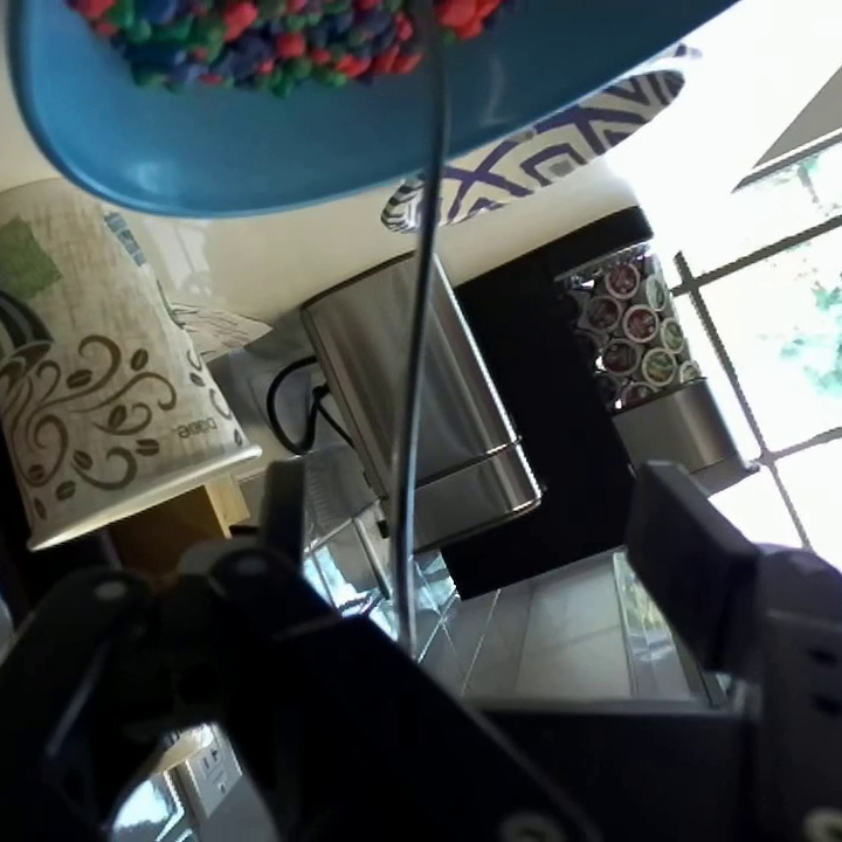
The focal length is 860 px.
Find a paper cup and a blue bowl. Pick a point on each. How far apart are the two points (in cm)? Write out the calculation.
Paper cup: at (121, 425), depth ~ 27.6 cm
Blue bowl: at (208, 150), depth ~ 18.4 cm
Gap across the image ~ 7.1 cm
Depth gap = 27.6 - 18.4 = 9.2 cm
Straight-line distance = sqrt(gap across the image**2 + depth gap**2) = sqrt(7.1**2 + 9.2**2) = 11.6 cm
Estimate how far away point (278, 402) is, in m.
0.947
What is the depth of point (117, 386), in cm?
27.9
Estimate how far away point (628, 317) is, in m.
1.081
